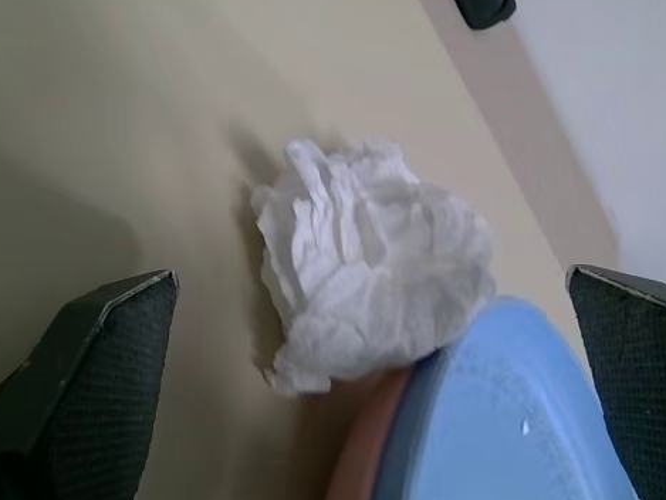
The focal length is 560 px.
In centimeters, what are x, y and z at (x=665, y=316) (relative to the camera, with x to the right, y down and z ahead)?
(4.3, 0.9, 7.4)

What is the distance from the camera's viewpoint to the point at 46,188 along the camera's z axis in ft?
0.325

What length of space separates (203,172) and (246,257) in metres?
0.023

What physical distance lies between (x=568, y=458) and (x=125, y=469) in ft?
0.701

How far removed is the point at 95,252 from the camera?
103 millimetres

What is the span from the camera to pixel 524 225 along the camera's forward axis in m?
0.353

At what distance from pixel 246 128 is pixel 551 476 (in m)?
0.184

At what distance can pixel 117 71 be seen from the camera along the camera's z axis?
12.1 cm

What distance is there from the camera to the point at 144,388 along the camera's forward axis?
0.268 feet

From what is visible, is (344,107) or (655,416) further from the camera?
(344,107)

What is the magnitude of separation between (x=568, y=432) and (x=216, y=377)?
17.8 cm

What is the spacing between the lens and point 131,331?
3.06 inches

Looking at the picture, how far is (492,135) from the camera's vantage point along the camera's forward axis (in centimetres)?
35.6

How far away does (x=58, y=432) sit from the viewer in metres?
0.059

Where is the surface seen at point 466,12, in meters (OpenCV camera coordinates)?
(0.089, -0.159, 0.380)

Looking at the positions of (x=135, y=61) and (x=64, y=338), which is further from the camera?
(x=135, y=61)

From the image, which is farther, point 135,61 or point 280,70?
point 280,70

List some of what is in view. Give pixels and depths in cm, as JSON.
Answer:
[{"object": "crumpled white tissue", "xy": [371, 257], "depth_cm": 12.6}]
